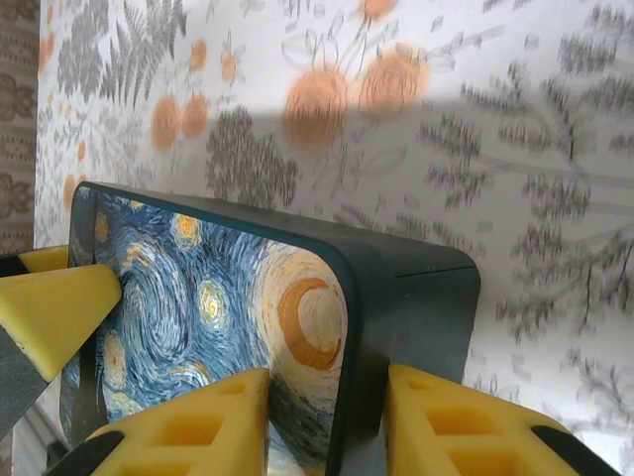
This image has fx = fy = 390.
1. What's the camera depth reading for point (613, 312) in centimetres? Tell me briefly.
The depth is 10.8 cm.
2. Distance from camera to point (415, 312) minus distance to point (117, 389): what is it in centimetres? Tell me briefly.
Looks like -5.2 cm.
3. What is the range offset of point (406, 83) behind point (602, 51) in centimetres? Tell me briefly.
Depth difference is 4.1 cm.
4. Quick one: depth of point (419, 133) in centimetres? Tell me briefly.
14.8 cm or so.
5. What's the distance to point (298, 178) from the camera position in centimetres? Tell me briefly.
Somewhere near 19.0 cm.
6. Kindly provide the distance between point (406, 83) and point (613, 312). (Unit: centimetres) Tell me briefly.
Around 10.5 cm.
